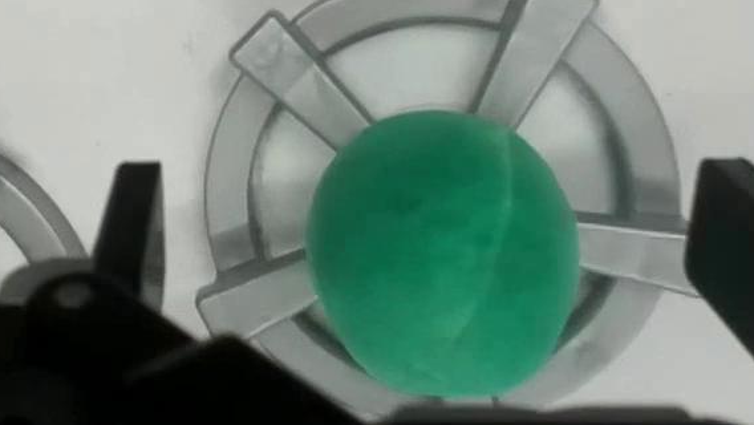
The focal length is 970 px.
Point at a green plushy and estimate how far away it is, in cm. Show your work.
Location: (446, 253)
Edge pixels: (305, 255), (580, 255)
Size in pixels = 580 - 305 = 275 px
Physical size: about 6.6 cm
Depth = focal length * physical size / size in pixels = 970 * 6.6 / 275 = 23.3 cm
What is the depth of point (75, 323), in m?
0.108
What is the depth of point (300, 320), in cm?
29.7
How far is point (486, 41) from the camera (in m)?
0.284
